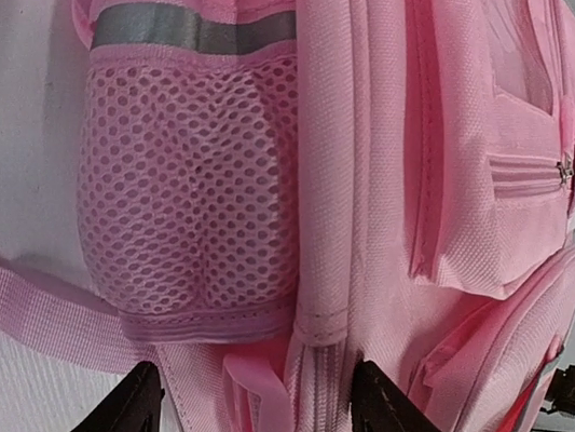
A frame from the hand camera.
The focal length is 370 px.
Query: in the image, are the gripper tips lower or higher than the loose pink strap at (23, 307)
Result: Lower
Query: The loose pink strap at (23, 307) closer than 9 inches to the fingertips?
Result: Yep
